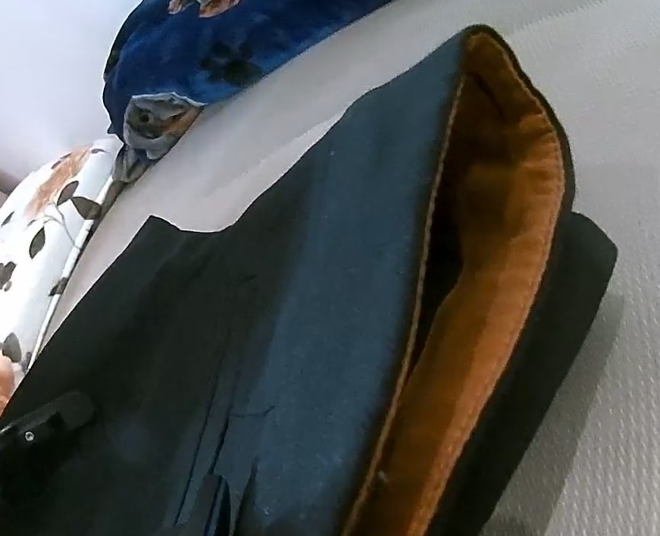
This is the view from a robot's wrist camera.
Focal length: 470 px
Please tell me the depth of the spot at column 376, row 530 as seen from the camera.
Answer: 6.9 centimeters
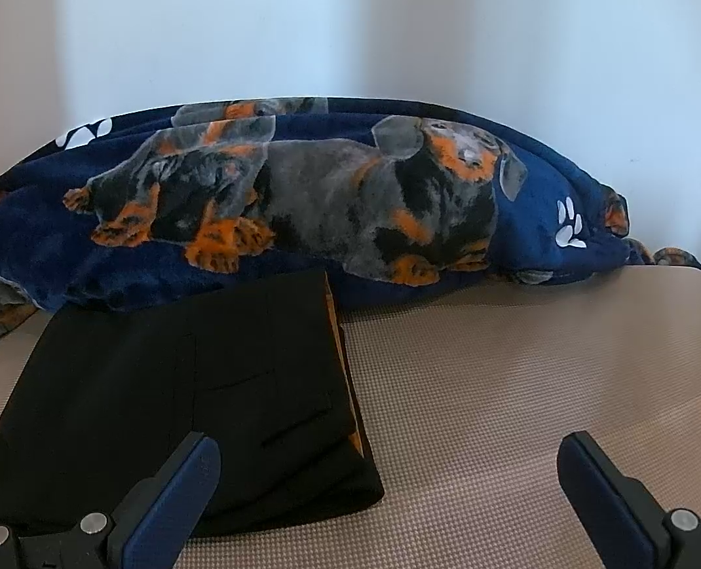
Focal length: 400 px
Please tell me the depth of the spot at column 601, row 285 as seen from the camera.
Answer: 41.5 centimeters
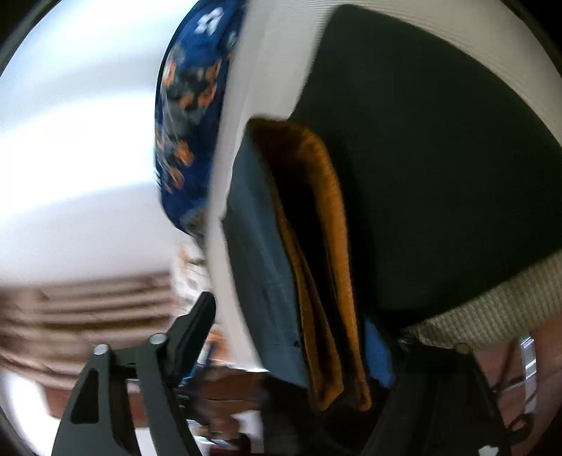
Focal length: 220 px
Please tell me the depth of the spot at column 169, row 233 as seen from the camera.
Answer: 97.2 centimeters
